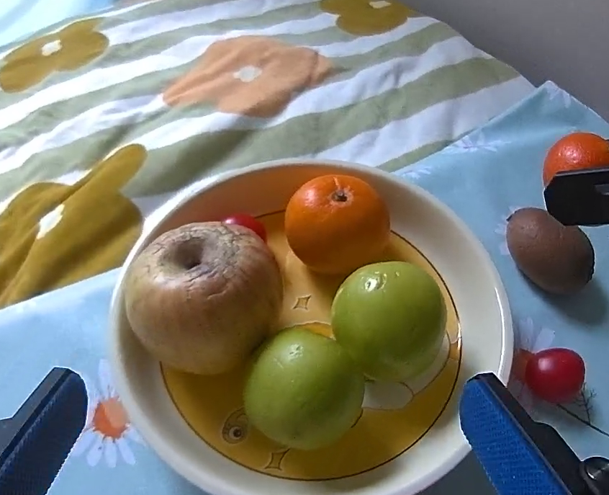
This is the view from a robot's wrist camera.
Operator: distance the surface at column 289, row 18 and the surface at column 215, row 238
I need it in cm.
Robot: 83.9 cm
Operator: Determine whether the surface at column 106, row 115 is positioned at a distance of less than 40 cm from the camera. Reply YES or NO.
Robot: NO
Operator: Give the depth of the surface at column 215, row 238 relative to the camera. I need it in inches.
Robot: 7.6 in
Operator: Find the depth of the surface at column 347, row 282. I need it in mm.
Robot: 201 mm
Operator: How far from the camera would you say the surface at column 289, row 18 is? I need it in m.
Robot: 0.873 m
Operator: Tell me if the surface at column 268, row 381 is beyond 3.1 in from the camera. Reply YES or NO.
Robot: YES
